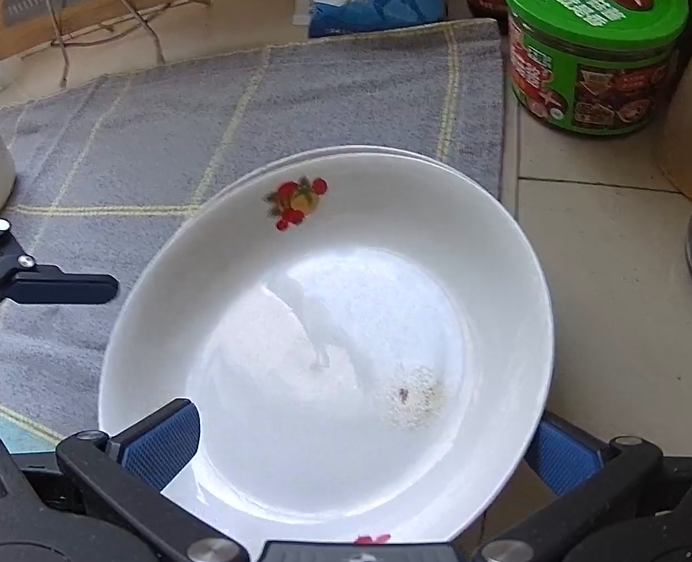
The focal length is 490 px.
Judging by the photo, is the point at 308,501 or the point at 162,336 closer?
the point at 308,501

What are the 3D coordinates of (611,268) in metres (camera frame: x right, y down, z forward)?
(0.121, -0.006, 0.209)

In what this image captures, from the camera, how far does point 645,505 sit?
7.3 centimetres

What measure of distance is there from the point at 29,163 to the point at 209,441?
356mm

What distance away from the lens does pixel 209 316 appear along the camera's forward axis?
0.658 feet

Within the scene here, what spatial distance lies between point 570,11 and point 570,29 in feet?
0.054

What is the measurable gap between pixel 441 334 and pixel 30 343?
0.262 meters

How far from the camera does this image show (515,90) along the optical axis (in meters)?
0.266

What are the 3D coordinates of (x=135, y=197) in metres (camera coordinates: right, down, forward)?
(-0.140, -0.056, 0.313)

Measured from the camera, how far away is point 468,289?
16.5 centimetres

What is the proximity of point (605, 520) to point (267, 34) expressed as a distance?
40.3 cm

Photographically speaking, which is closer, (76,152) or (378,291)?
(378,291)

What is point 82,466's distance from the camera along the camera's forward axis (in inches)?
2.94

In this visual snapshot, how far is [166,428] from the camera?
0.111 metres

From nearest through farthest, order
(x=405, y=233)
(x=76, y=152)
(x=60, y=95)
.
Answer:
(x=405, y=233)
(x=76, y=152)
(x=60, y=95)

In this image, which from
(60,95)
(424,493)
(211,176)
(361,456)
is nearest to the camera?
(424,493)

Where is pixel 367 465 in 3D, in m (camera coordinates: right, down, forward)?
(0.007, 0.061, 0.158)

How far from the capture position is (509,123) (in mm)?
264

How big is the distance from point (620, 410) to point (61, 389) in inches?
11.24

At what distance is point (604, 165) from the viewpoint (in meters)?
0.235

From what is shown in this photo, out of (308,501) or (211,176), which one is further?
(211,176)

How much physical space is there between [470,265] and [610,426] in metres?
0.092

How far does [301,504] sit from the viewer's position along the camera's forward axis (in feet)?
0.511
